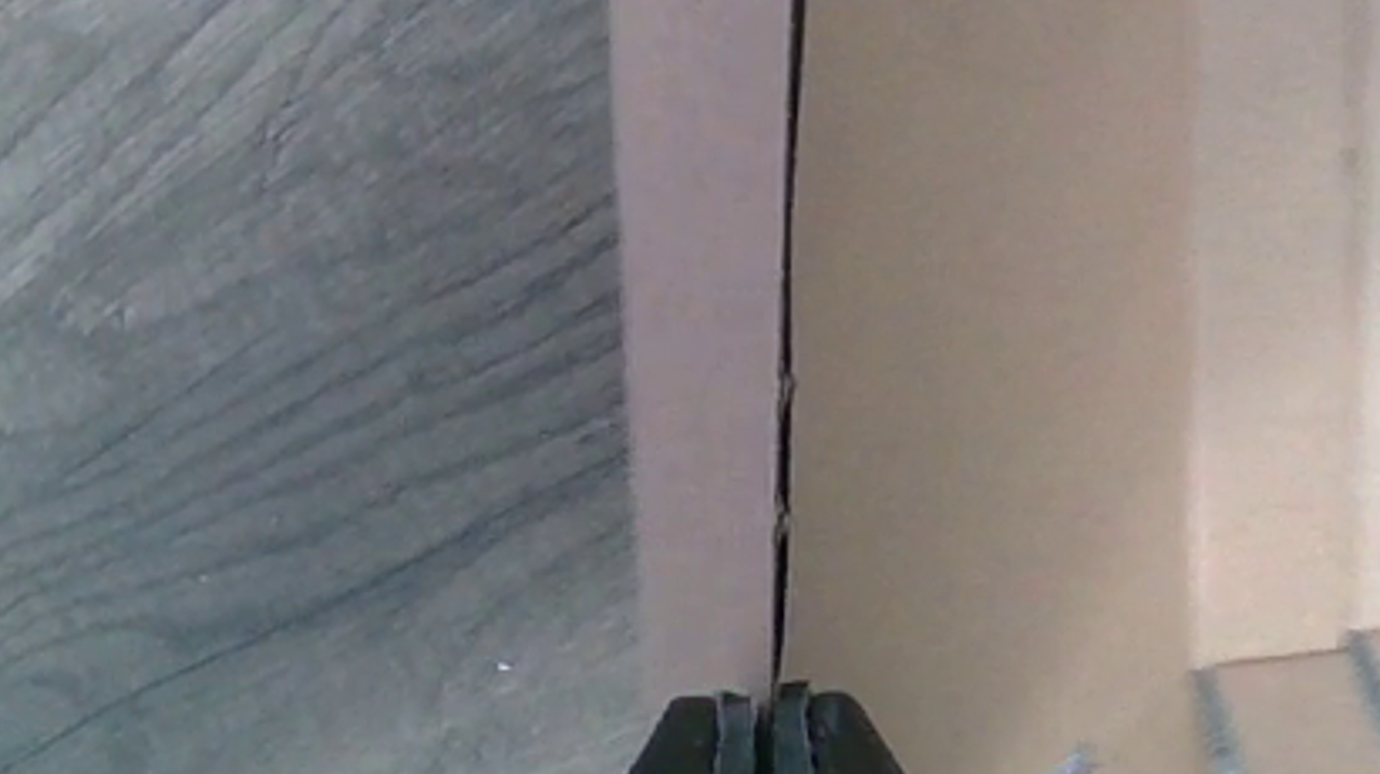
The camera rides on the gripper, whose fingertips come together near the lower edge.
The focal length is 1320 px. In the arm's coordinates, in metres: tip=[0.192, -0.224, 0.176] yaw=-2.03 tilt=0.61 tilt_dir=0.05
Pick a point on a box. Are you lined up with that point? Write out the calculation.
Box: pixel (1220, 45)
Going straight down, the gripper lands at: (1048, 541)
Error right in the picture ≈ 0.035 m
Error up in the picture ≈ 0.089 m
Picture right, in the arm's axes = (cos(yaw), sin(yaw)) = (cos(-2.03), sin(-2.03)) = (-0.443, -0.896)
Picture up, in the arm's axes = (-sin(yaw), cos(yaw)) = (0.896, -0.443)
Move = error right × picture right + error up × picture up = 0.035 × (-0.443, -0.896) + 0.089 × (0.896, -0.443) = (0.064, -0.071) m
Goal = tip + move = (0.192, -0.224) + (0.064, -0.071) = (0.256, -0.295) m
Distance to move = √(0.064² + (-0.071)²) = 0.096 m
Lined up (within 0.02 m)? 0.096 ≥ 0.02, so no
